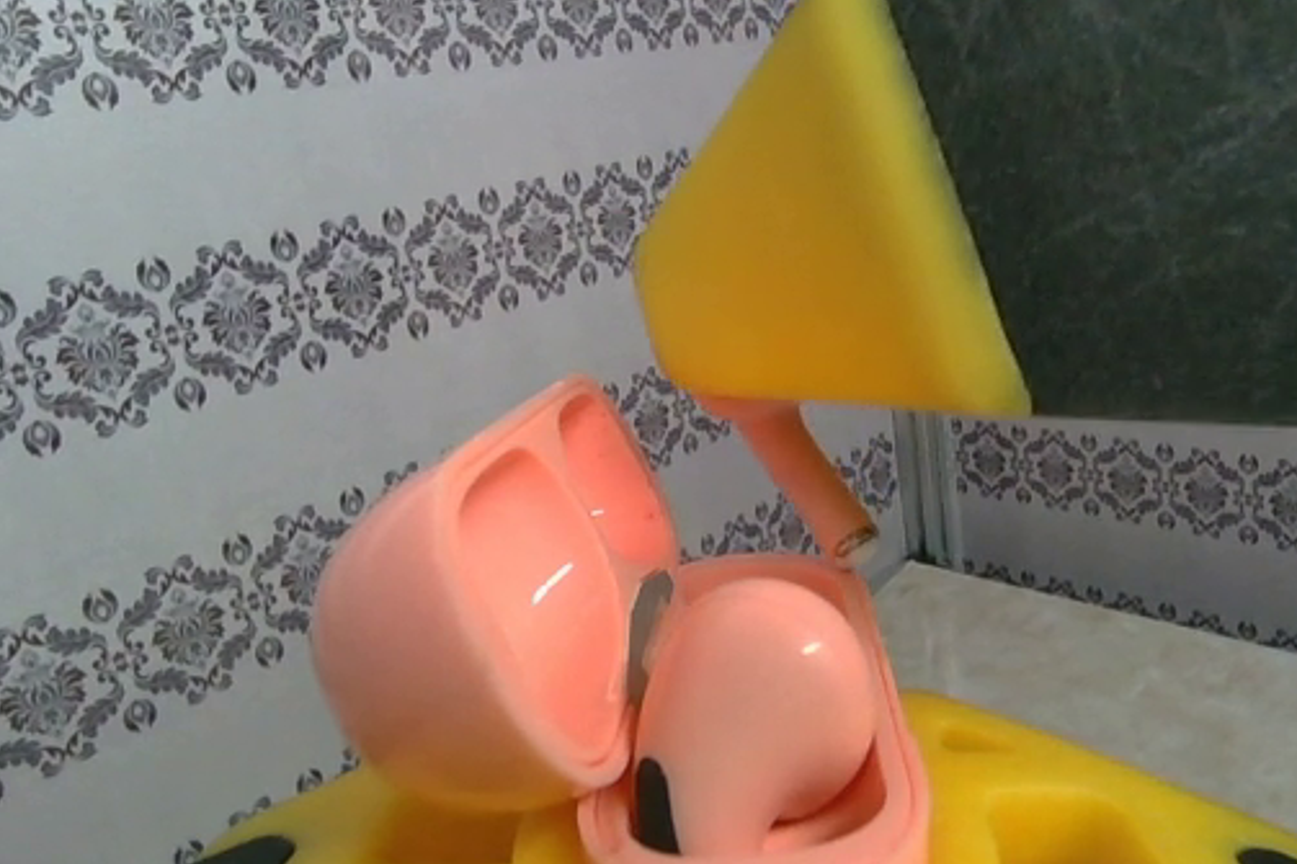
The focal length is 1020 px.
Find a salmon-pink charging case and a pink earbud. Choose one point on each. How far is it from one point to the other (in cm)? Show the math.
Salmon-pink charging case: pixel (478, 597), depth ~ 5.3 cm
Pink earbud: pixel (759, 705), depth ~ 5.9 cm
Difference in the image plane ~ 1.7 cm
Depth difference = 5.9 - 5.3 = 0.6 cm
Straight-line distance = sqrt(difference in the image plane**2 + depth difference**2) = sqrt(1.7**2 + 0.6**2) = 1.8 cm
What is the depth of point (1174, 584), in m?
0.78
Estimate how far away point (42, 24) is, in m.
0.41
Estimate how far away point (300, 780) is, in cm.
51.2
